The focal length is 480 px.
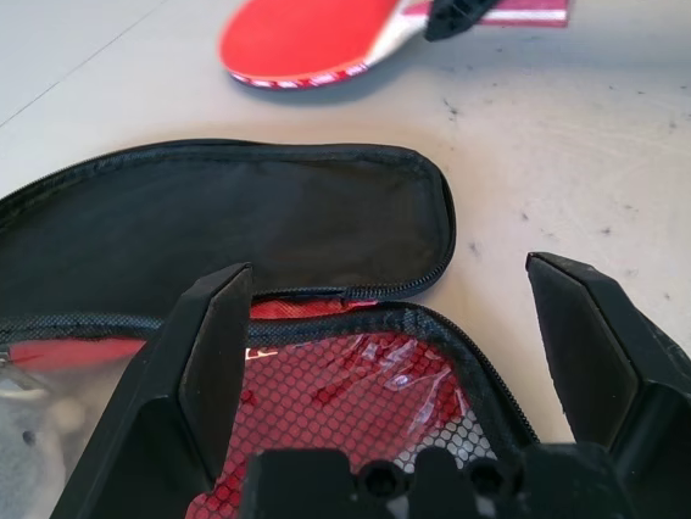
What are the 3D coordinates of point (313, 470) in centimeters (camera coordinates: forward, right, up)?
(6.2, -0.4, -2.7)

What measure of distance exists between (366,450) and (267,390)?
40 millimetres

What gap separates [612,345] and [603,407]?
0.038 feet

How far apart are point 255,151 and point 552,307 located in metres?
0.190

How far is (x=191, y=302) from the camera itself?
0.097m

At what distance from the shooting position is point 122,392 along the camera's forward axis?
0.254 ft

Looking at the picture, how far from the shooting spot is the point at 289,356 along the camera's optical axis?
0.564 ft

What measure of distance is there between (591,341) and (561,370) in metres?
0.015

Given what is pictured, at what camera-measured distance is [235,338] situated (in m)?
0.107

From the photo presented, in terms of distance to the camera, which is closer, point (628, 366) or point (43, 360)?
point (628, 366)

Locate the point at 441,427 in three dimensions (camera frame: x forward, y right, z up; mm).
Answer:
(156, 31, -55)

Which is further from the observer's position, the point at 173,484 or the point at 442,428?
the point at 442,428

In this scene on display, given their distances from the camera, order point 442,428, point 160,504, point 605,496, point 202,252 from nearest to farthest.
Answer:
point 605,496
point 160,504
point 442,428
point 202,252

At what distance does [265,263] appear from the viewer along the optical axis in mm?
207

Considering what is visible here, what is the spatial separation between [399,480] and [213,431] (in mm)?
43

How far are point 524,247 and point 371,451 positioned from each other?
10.8cm

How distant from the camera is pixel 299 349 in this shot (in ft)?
0.565

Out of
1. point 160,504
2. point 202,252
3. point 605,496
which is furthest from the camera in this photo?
point 202,252

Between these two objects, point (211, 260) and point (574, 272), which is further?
point (211, 260)

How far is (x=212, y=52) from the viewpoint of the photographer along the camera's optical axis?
34.6 centimetres

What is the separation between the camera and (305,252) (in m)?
0.208

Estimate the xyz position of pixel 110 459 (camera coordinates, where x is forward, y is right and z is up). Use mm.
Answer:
(67, -33, -28)

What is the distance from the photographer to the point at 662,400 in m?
0.071
